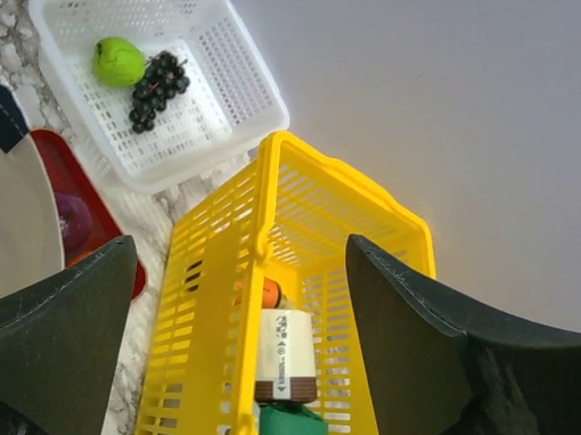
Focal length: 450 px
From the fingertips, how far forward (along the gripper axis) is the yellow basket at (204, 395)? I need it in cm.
3.8cm
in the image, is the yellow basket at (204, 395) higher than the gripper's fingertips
no
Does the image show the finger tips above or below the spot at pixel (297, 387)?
above
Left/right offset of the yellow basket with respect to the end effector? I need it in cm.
4.2cm to the left
